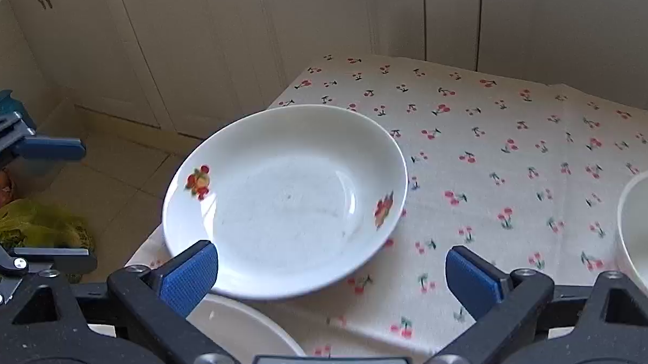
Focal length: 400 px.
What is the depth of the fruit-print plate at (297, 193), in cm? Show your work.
True size ≈ 17.9 cm
Edge pixels: (166, 240), (405, 163)
Size in the image = √((405 − 166)² + (240 − 163)²) = 251 px
Distance from the camera = focal length × true size / size in the image = 400 × 17.9 / 251 = 28.5 cm
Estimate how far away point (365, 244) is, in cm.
25.4
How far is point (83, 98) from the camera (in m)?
1.332
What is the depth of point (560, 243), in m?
0.245
